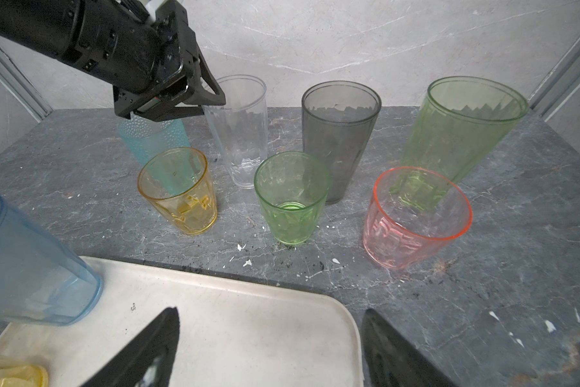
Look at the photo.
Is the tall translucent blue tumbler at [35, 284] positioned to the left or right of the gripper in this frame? Left
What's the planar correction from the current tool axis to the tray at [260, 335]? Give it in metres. Left 0.007 m, down 0.139 m
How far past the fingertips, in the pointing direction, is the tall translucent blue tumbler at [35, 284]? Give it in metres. 0.080 m
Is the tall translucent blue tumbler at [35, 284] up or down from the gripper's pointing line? Down
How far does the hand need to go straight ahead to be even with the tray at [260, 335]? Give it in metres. 0.079 m
